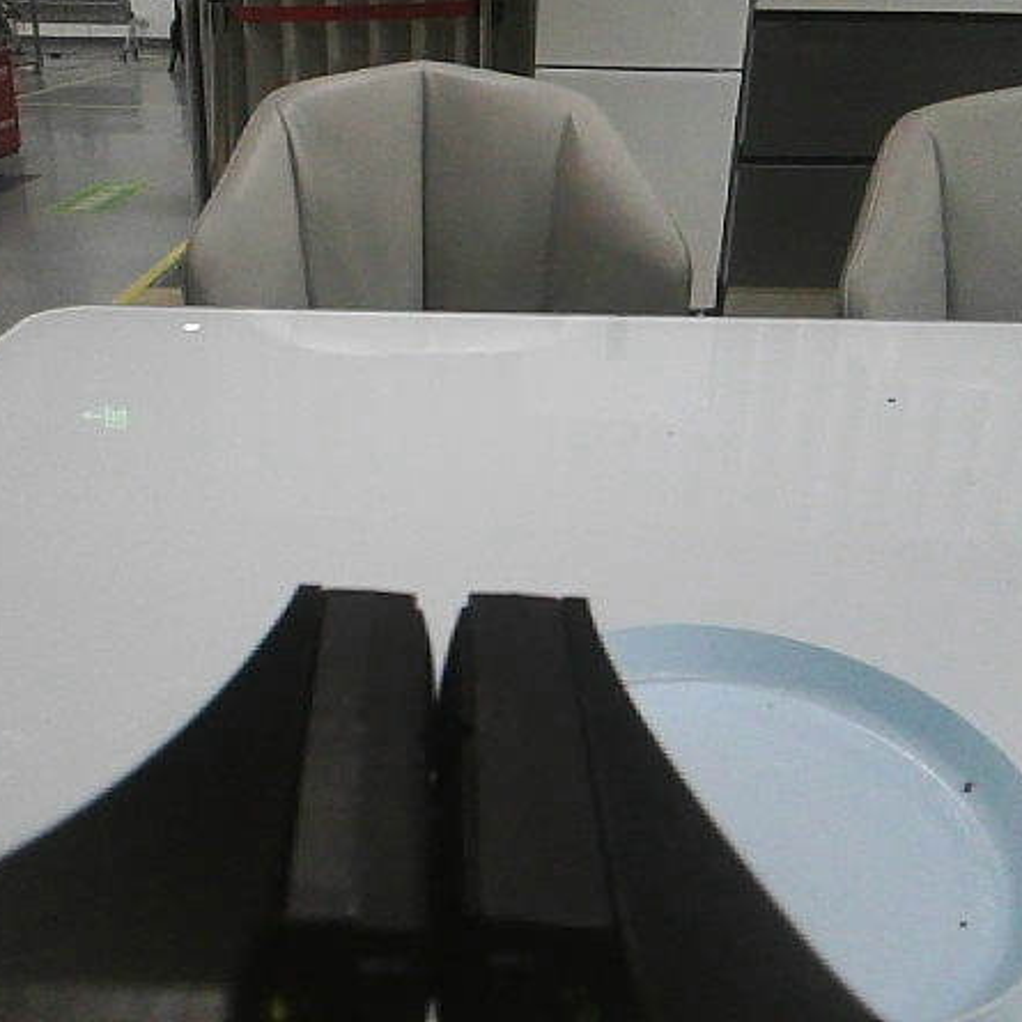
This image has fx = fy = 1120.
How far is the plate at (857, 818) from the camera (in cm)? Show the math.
Real size ≈ 16.3 cm
Opposite edges: (720, 626), (1021, 980)
Size in the image = √((1021 - 720)² + (980 - 626)²) = 465 px
Distance from the camera = focal length × real size / size in the image = 1120 × 16.3 / 465 = 39.3 cm
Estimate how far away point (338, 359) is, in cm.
79.5
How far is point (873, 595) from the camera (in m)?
0.504
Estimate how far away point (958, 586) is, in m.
0.514
